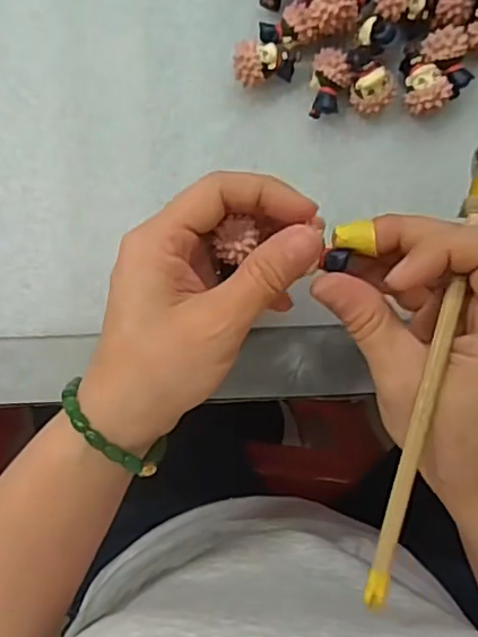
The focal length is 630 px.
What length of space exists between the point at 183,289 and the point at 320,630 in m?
0.150

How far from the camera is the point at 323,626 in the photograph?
0.856ft

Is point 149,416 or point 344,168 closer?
point 149,416

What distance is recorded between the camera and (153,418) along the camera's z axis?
0.770ft

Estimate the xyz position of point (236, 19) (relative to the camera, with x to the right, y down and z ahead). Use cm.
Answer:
(-0.2, -14.8, 33.1)

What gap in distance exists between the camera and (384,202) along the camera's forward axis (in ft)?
1.069

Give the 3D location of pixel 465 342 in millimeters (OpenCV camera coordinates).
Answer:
(83, 9, 241)

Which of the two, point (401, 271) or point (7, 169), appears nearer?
point (401, 271)

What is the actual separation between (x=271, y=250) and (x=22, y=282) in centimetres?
14.8

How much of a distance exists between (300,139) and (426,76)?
63mm

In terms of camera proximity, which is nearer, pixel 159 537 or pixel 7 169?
pixel 7 169

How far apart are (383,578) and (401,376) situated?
7.7 cm

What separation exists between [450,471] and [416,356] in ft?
0.158

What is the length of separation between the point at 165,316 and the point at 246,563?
17.2 centimetres

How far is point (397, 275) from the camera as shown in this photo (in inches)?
9.43

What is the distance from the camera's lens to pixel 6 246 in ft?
1.068

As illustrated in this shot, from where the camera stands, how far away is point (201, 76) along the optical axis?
12.96 inches

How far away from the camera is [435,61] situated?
1.035ft

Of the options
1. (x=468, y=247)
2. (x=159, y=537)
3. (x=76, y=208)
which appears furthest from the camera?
(x=159, y=537)

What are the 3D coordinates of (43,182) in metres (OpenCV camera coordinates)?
(-0.100, -0.069, 0.326)

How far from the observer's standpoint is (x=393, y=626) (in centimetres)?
26.3

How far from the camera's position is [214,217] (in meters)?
0.248

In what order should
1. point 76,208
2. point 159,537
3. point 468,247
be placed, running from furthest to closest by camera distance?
point 159,537, point 76,208, point 468,247
